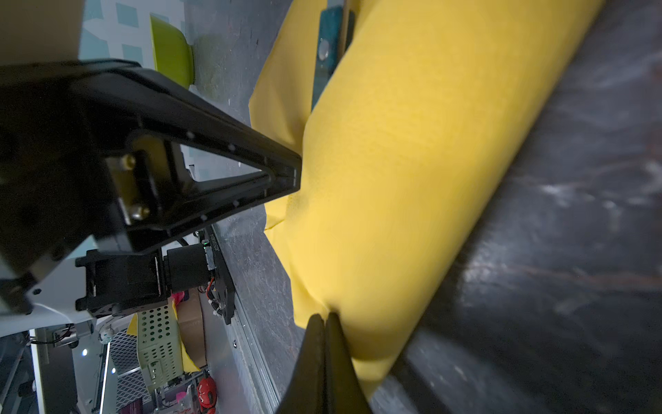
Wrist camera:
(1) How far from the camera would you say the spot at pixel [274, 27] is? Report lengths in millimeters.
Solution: 136
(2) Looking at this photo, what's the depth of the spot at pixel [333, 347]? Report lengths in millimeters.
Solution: 73
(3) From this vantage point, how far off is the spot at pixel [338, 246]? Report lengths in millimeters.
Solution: 81
